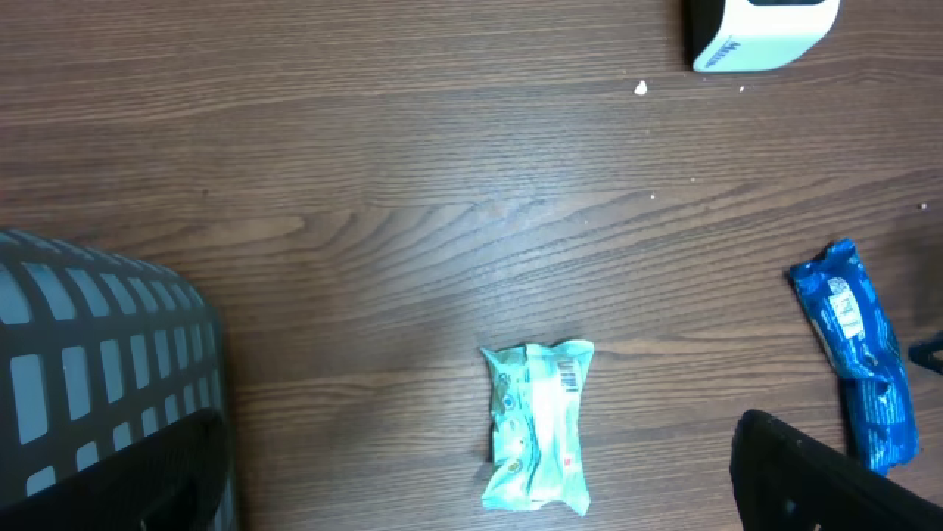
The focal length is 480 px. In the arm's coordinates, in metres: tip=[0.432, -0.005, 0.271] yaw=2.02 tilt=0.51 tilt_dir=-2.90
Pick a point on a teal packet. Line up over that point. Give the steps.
Teal packet: at (538, 373)
Where the gripper would land: (430, 323)
Gap right in the image ≈ 0.080 m
Gap up in the image ≈ -0.034 m
Image right, in the arm's axes = (cos(yaw), sin(yaw)) = (cos(2.02), sin(2.02)) = (-0.434, 0.901)
Image up, in the arm's axes = (-sin(yaw), cos(yaw)) = (-0.901, -0.434)
Move = gap right * image right + gap up * image up = 0.080 * (-0.434, 0.901) + (-0.034) * (-0.901, -0.434) = (-0.004, 0.087) m
Target = tip + move = (0.432, -0.005) + (-0.004, 0.087) = (0.428, 0.082) m
Length of the move = sqrt((-0.004)^2 + 0.087^2) = 0.087 m
Lined up before the move (within 0.02 m)? 0.087 >= 0.02, so no
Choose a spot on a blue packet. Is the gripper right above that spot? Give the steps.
Blue packet: at (833, 285)
Where the gripper would land: (430, 323)
Gap right in the image ≈ 0.325 m
Gap up in the image ≈ 0.034 m
Image right, in the arm's axes = (cos(yaw), sin(yaw)) = (cos(2.02), sin(2.02)) = (-0.434, 0.901)
Image up, in the arm's axes = (-sin(yaw), cos(yaw)) = (-0.901, -0.434)
Move = gap right * image right + gap up * image up = 0.325 * (-0.434, 0.901) + 0.034 * (-0.901, -0.434) = (-0.172, 0.278) m
Target = tip + move = (0.432, -0.005) + (-0.172, 0.278) = (0.260, 0.273) m
Length of the move = sqrt((-0.172)^2 + 0.278^2) = 0.327 m
Lined up (within 0.02 m)? 0.327 >= 0.02, so no
